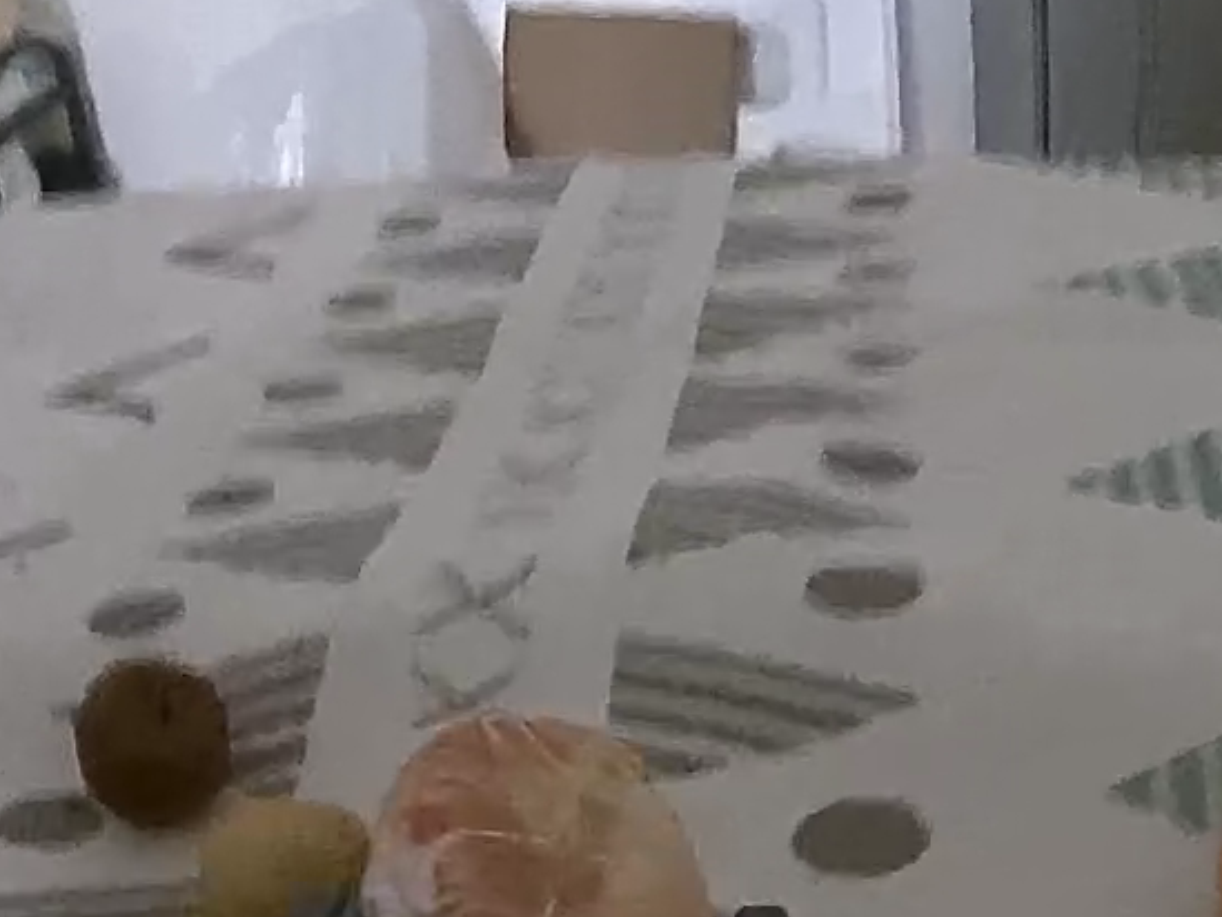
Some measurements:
Please check if the dark brown round fruit at (x=150, y=737)'s width goes beyond 5 centimetres. Write 1 for yes and 0 for no.
0
From the camera, how far is the yellow-green round fruit at (x=286, y=837), in centimeters? Roughly is fine.
22
How far is the dark brown round fruit at (x=150, y=737) from me, looking through this camera, in centimeters? Roughly is fine.
25
